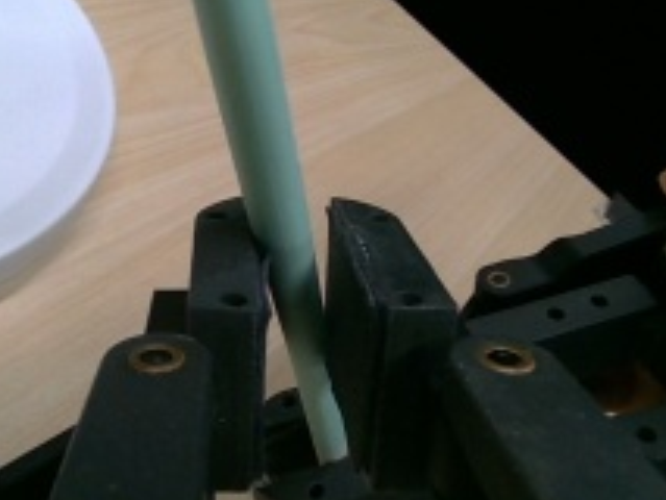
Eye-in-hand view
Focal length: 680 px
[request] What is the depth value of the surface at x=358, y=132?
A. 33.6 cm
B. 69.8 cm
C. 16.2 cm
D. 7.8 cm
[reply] A.
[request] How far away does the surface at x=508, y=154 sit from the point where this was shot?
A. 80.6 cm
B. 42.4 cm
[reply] B.
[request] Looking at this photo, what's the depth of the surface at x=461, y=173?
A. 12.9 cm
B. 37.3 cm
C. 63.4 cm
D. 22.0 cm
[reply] B.
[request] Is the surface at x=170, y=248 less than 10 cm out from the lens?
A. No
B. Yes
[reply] A.
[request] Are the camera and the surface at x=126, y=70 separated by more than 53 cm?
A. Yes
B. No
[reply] B.
